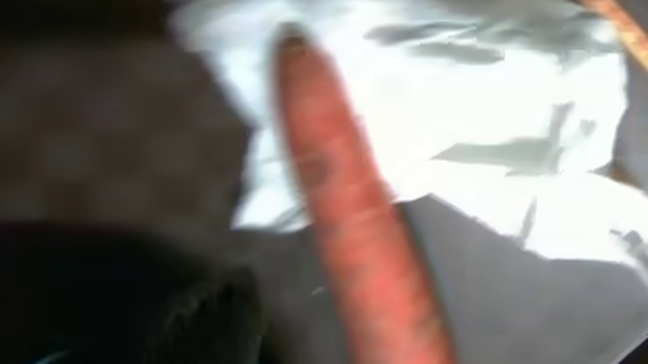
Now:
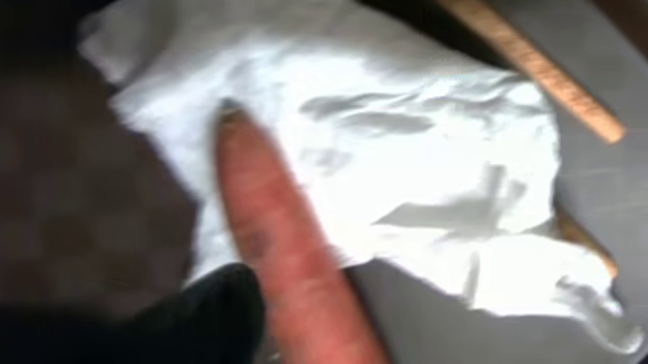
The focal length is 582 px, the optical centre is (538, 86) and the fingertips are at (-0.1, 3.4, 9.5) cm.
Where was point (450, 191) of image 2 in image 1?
[510, 130]
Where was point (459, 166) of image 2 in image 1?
[524, 102]
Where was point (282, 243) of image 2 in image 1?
[341, 172]
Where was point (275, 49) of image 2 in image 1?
out of view
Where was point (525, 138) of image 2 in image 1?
[597, 76]
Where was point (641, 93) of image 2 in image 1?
out of view
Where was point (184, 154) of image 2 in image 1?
[243, 77]
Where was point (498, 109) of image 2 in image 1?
[573, 44]
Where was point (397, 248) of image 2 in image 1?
[449, 187]
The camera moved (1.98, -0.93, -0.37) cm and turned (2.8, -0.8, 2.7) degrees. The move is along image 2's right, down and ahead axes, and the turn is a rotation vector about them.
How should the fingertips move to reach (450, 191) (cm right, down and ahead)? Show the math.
In image 1: (510, 130)
Lens distortion: small
Corrected for the turn = (510, 130) rotated by (-2.8, 0.8, -2.7) degrees = (521, 160)
Disparity in x = 521 - 450 = 71 px
Pixels from centre = 521 - 538 = -17 px
Depth = (focal length × move right - pixels from centre × move ahead) / disparity = (582 × 1.98 - (-17) × (-0.37)) / 71 = (1152.36 - 6.29) / 71 = 1146.07 / 71 = 16.1 cm
Right of the camera = (x - centre x) × depth / focal length = (450 - 538) × 16.1 / 582 = -2.4 cm
Down from the camera = (y - centre y) × depth / focal length = (191 - 86) × 16.1 / 582 = 2.9 cm
Offset = (right, down, depth) - fingertips = (-2.4, 2.9, 16.1) - (-0.1, 3.4, 9.5) = (-2.3, -0.5, 6.6) cm
Would the fingertips close on that exact spot? no
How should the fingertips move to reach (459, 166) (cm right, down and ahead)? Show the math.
In image 1: (524, 102)
Lens distortion: small
Corrected for the turn = (524, 102) rotated by (-2.8, 0.8, -2.7) degrees = (534, 131)
Disparity in x = 534 - 459 = 75 px
Pixels from centre = 534 - 538 = -4 px
Depth = (focal length × move right - pixels from centre × move ahead) / disparity = (582 × 1.98 - (-4) × (-0.37)) / 75 = (1152.36 - 1.48) / 75 = 1150.88 / 75 = 15.3 cm
Right of the camera = (x - centre x) × depth / focal length = (459 - 538) × 15.3 / 582 = -2.1 cm
Down from the camera = (y - centre y) × depth / focal length = (166 - 86) × 15.3 / 582 = 2.1 cm
Offset = (right, down, depth) - fingertips = (-2.1, 2.1, 15.3) - (-0.1, 3.4, 9.5) = (-2.0, -1.3, 5.8) cm
Would the fingertips close on that exact spot? no
